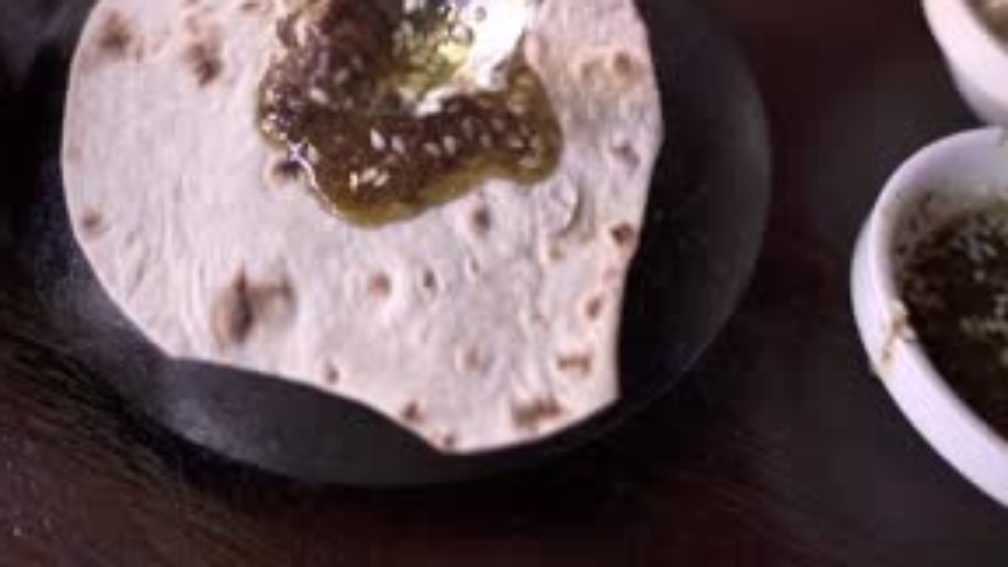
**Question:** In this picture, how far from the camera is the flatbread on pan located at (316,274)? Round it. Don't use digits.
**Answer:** Fifty-six centimetres.

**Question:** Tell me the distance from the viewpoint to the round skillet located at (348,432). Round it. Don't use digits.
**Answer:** Fifty-four centimetres.

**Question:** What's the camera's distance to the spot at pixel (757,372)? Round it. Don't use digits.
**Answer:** Fifty-seven centimetres.

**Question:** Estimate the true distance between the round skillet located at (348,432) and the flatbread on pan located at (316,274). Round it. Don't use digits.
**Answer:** Five centimetres.

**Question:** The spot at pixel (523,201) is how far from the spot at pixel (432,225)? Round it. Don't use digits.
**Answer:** Three centimetres.

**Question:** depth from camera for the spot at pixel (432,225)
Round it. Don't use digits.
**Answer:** Fifty-seven centimetres.

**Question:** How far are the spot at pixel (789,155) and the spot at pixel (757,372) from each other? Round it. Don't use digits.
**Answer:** Eight centimetres.

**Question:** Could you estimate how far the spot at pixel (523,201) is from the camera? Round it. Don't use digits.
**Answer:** Fifty-eight centimetres.

